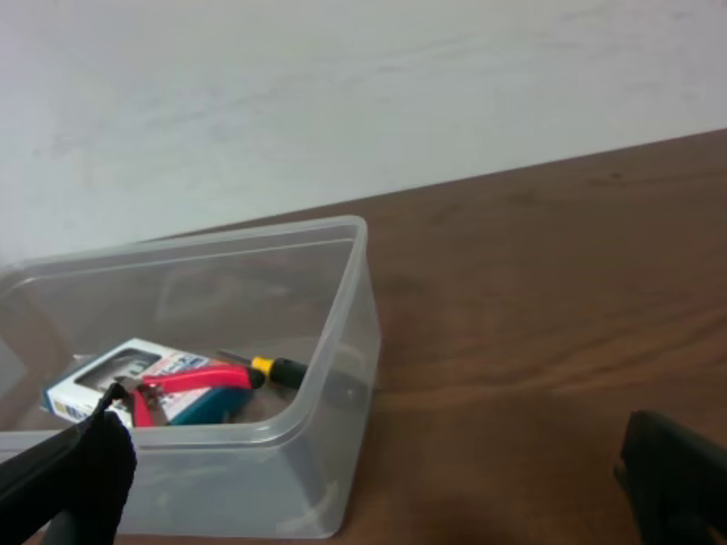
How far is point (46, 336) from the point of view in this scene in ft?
1.503

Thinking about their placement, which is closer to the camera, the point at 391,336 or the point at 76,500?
the point at 76,500

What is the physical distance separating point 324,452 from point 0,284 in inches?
13.22

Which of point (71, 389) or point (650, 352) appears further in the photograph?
point (71, 389)

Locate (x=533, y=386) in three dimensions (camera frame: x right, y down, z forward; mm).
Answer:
(106, 71, 316)

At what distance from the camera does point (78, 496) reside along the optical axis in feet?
0.259

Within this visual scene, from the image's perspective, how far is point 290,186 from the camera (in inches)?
24.49

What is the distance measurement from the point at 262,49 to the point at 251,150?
0.374 ft

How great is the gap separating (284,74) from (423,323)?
1.068 feet

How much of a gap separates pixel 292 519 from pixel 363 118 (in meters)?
0.436

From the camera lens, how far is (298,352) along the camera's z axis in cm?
40.8

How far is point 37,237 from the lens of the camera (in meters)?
0.679

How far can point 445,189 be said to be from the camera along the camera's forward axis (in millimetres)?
593

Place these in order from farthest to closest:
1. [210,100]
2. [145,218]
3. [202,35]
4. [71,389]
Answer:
[145,218]
[210,100]
[202,35]
[71,389]

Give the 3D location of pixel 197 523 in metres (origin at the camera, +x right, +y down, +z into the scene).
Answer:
(-0.088, 0.134, 0.274)

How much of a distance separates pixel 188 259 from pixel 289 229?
0.094 metres

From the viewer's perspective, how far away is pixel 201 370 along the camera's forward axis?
0.353 m

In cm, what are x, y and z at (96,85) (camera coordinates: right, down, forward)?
(-29.5, -20.7, 56.6)

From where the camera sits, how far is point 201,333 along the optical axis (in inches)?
17.54

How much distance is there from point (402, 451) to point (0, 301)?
34.8cm

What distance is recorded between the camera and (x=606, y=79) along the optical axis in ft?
1.765

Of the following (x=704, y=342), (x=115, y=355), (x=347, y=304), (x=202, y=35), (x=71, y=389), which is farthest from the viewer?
(x=202, y=35)

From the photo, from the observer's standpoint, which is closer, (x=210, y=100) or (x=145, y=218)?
(x=210, y=100)
